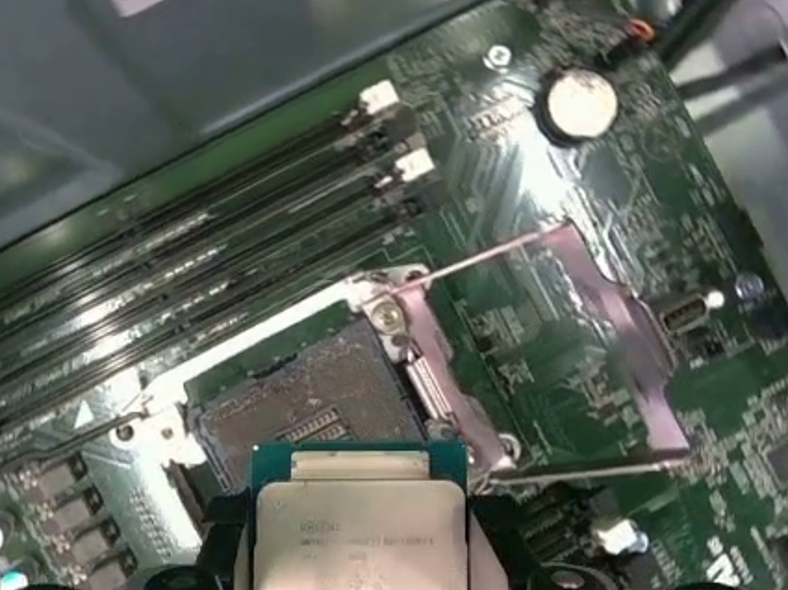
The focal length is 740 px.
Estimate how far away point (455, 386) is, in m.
0.206
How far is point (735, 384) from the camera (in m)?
0.218
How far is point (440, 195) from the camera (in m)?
0.198
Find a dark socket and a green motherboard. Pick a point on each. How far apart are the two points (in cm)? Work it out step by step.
Dark socket: pixel (303, 410), depth ≈ 21.0 cm
Green motherboard: pixel (764, 459), depth ≈ 21.7 cm
Gap in the image plane ≈ 13.9 cm
Depth gap = 21.7 − 21.0 = 0.7 cm
Straight-line distance = √(gap in the image plane² + depth gap²) = √(13.9² + 0.7²) = 13.9 cm
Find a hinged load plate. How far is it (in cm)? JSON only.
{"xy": [633, 346], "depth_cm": 21.6}
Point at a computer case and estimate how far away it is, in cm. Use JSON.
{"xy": [6, 143], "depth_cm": 14.3}
